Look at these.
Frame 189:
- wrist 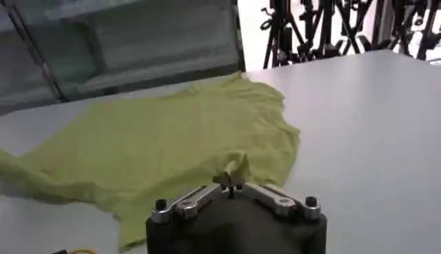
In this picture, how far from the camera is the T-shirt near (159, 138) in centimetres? That's 40.7cm.
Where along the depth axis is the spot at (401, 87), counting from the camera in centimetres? Close to 41.3cm.
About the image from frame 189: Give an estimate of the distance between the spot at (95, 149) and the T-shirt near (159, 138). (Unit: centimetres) Roughly 12.1cm in a straight line.
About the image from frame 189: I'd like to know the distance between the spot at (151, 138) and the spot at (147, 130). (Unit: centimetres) Somewhere around 3.7cm.
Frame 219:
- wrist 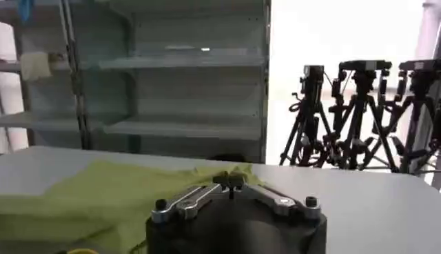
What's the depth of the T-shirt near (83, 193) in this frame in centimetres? Around 48.4cm.
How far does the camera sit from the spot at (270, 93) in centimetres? Roughly 152.9cm from the viewpoint.
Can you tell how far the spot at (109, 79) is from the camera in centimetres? 135.7cm from the camera.
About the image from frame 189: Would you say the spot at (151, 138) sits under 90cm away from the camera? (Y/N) Y.
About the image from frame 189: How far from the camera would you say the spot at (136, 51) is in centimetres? The spot at (136, 51) sits about 148.3cm away.
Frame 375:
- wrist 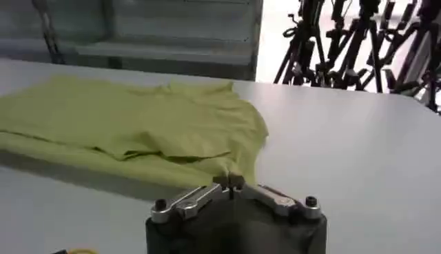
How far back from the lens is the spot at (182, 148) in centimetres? Roughly 30.4cm.
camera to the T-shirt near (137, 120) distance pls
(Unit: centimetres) Its depth is about 38.1cm.
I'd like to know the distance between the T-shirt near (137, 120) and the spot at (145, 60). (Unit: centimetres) It's about 121.0cm.
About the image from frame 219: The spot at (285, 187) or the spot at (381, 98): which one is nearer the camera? The spot at (285, 187).
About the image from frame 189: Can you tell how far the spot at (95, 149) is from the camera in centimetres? I'd say 41.4cm.
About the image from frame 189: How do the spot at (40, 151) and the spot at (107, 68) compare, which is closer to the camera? The spot at (40, 151) is the nearer one.
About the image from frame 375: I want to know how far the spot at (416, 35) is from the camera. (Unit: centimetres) 106.7cm from the camera.
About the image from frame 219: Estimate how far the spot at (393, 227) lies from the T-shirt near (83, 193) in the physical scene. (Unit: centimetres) It comes to 59.2cm.
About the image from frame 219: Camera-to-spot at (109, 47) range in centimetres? Somewhere near 133.2cm.
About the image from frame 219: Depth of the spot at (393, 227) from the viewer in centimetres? 37.3cm from the camera.
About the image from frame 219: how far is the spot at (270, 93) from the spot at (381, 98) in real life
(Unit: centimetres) Estimated: 62.2cm.
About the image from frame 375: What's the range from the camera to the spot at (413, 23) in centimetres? That's 107.4cm.
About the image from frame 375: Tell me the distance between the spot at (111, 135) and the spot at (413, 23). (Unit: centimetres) That's roughly 139.4cm.
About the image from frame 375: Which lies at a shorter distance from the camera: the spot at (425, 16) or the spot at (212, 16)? The spot at (425, 16), it seems.
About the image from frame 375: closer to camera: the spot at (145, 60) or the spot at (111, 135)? The spot at (111, 135) is nearer.
